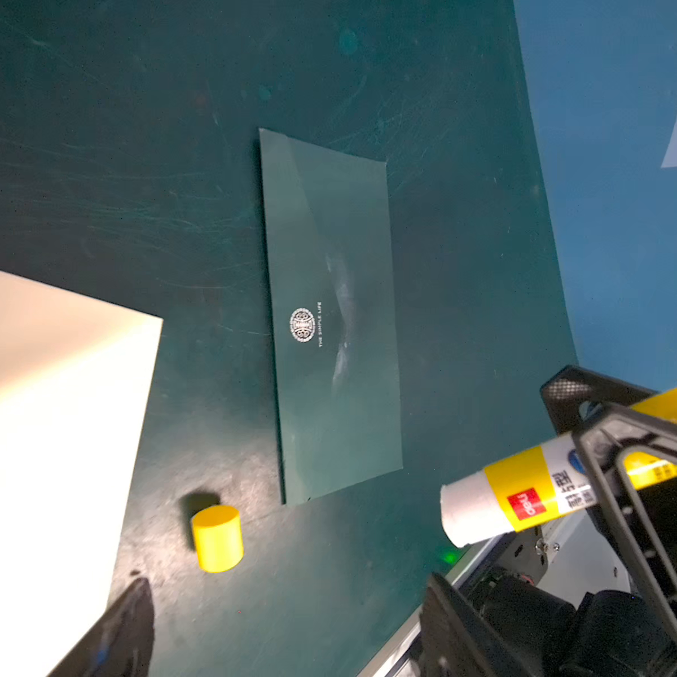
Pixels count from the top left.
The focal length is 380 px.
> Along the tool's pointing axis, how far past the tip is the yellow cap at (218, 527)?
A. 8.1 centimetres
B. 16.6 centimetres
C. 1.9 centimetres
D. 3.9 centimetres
A. 8.1 centimetres
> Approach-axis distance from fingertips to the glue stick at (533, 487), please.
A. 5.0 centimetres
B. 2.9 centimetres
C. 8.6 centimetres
A. 5.0 centimetres
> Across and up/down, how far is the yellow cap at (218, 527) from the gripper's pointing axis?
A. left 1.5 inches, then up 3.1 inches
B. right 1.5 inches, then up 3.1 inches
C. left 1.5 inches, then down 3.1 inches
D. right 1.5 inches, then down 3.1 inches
C. left 1.5 inches, then down 3.1 inches
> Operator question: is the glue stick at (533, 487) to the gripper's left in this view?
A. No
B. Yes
A. No
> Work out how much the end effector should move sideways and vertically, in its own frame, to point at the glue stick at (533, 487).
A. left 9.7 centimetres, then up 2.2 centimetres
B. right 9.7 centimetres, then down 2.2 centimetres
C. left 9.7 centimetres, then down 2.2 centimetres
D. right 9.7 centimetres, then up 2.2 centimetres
B. right 9.7 centimetres, then down 2.2 centimetres
